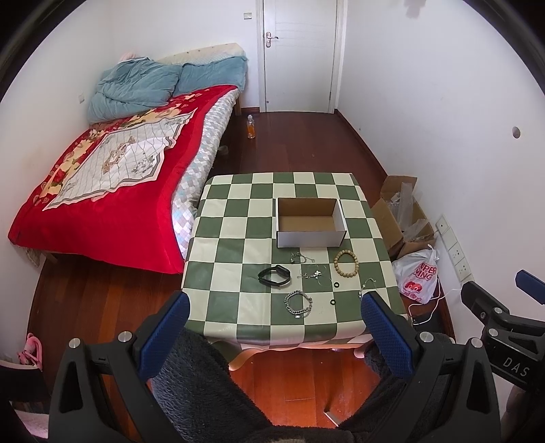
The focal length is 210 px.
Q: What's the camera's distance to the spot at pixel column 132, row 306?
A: The camera is 0.866 m from the spot at pixel column 132, row 306.
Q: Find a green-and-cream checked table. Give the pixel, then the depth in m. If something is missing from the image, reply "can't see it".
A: column 238, row 218, 0.638 m
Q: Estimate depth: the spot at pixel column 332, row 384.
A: I'd estimate 0.672 m.
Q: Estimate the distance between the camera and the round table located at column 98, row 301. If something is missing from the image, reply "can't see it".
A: can't see it
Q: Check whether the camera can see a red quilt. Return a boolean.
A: True
